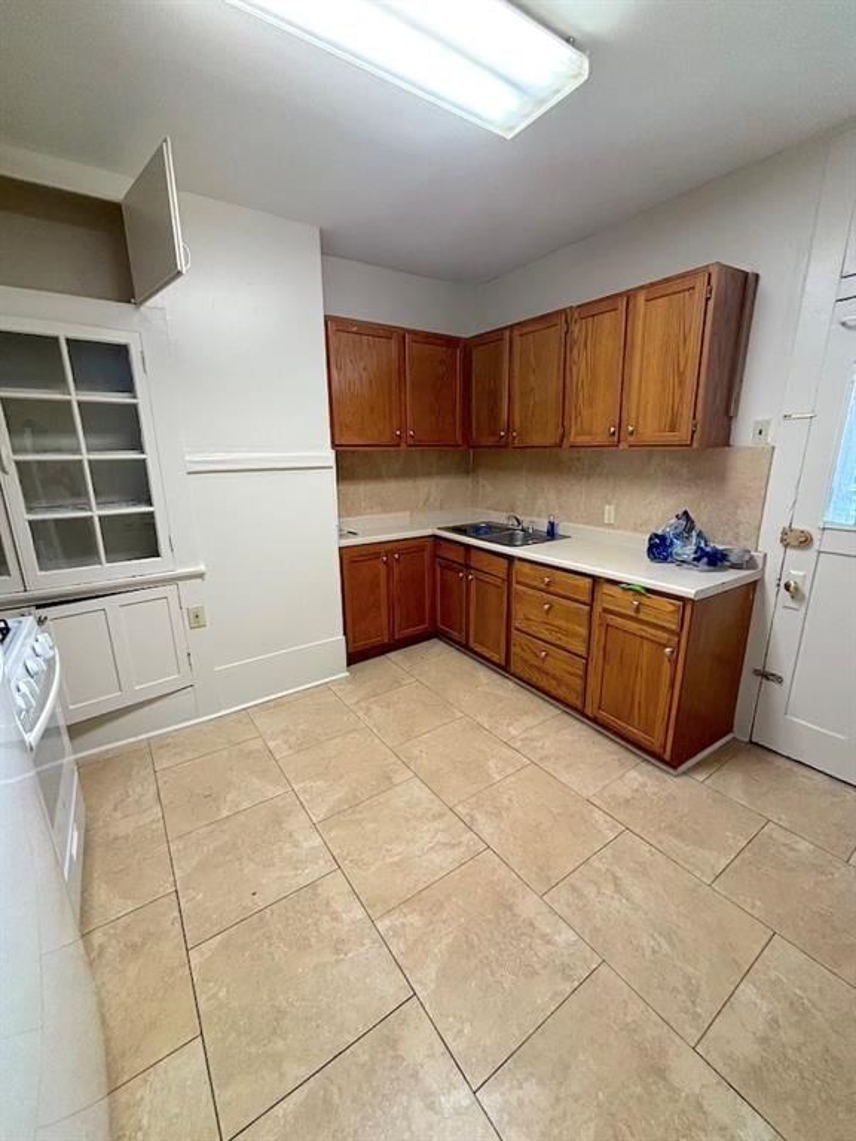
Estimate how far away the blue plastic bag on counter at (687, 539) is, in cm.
232.6
